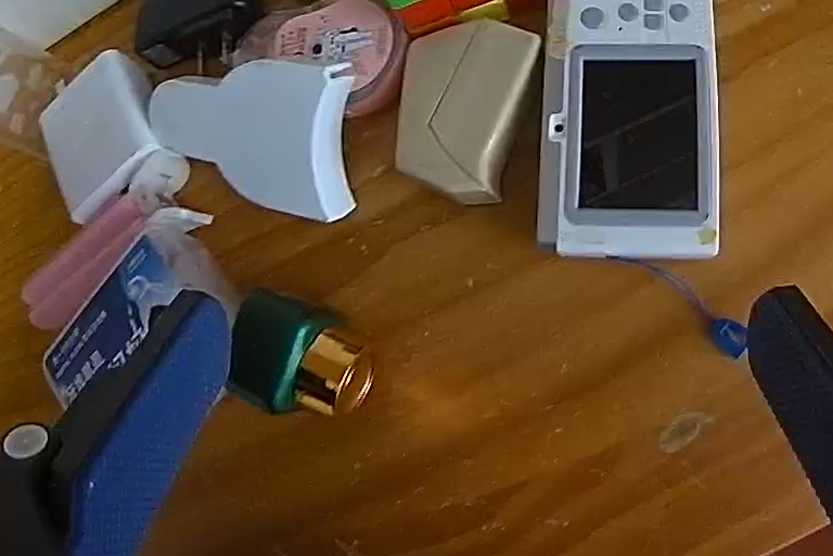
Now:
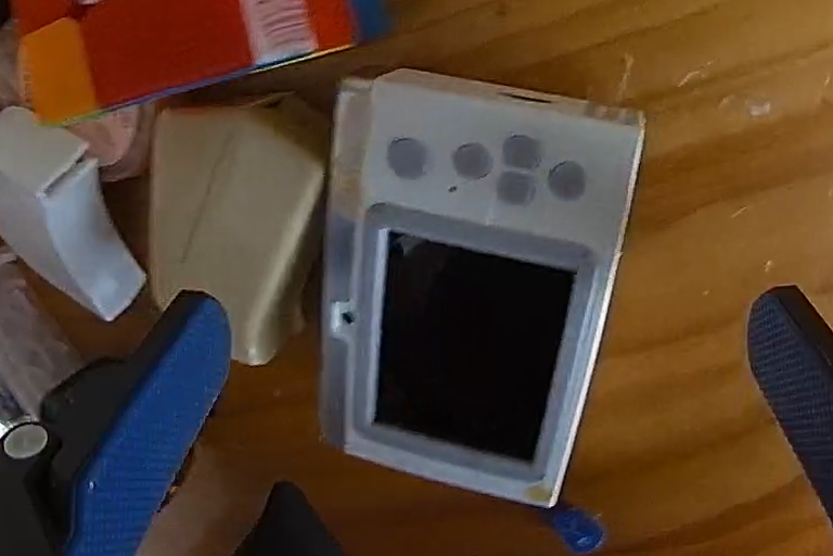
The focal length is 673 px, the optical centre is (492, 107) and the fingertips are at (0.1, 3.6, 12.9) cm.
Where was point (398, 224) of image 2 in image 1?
[589, 55]
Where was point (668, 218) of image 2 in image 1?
[734, 73]
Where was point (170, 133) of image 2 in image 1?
[421, 50]
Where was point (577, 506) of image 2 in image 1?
[729, 314]
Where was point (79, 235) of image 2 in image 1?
[327, 137]
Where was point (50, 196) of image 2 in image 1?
[328, 84]
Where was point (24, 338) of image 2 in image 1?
[208, 275]
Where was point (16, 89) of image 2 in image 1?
[270, 56]
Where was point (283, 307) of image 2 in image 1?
[512, 134]
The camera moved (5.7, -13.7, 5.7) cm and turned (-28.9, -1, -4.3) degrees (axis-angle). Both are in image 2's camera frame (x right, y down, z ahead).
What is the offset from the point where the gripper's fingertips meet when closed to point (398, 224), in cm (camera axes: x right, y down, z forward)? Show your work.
Same point in image 1: (589, 55)
Lens distortion: small
With the camera's turn undone = (589, 55) rotated by (28.9, 1, 4.3) degrees = (640, -325)
Shift in y = -325 − 224 = -549 px
Pixels from centre = -325 − 107 = -432 px
Depth = (focal length × move down − pixels from centre × move ahead) / shift = (673 × (-13.7) − (-432) × 5.7) / (-549) = (-9220.1 − (-2462.4)) / (-549) = -6757.7 / (-549) = 12.3 cm
Right of the camera = (x − centre x) × depth / focal length = (398 − 492) × 12.3 / 673 = -1.7 cm
Down from the camera = (y − centre y) × depth / focal length = (224 − 107) × 12.3 / 673 = 2.1 cm
From the fingertips = (right, down, depth) − fingertips = (-1.7, 2.1, 12.3) − (0.1, 3.6, 12.9) = (-1.8, -1.5, -0.6) cm
If I closed now, would that point be between the fingertips? maybe
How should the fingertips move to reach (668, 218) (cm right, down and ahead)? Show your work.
Same point in image 1: (734, 73)
Lens distortion: small
With the camera's turn undone = (734, 73) rotated by (28.9, 1, 4.3) degrees = (806, -287)
Shift in y = -287 − 218 = -505 px
Pixels from centre = -287 − 107 = -394 px
Depth = (focal length × move down − pixels from centre × move ahead) / shift = (673 × (-13.7) − (-394) × 5.7) / (-505) = (-9220.1 − (-2245.8)) / (-505) = -6974.3 / (-505) = 13.8 cm
Right of the camera ≈ 3.7 cm
Down from the camera ≈ 2.4 cm
From the fingertips = (right, down, depth) − fingertips = (3.7, 2.4, 13.8) − (0.1, 3.6, 12.9) = (3.6, -1.2, 0.9) cm
If I closed now, would that point be between the fingertips? maybe
